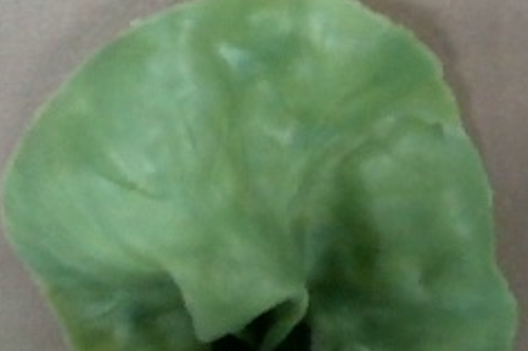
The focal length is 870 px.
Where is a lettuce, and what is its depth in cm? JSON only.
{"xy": [260, 153], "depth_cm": 13.3}
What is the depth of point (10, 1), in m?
0.139
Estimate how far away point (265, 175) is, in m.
0.134
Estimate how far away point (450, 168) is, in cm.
13.5
